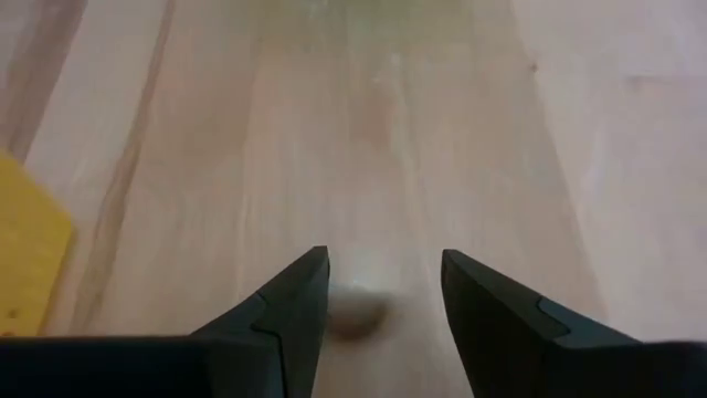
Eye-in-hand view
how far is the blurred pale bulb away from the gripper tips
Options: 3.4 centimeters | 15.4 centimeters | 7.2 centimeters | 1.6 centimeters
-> 3.4 centimeters
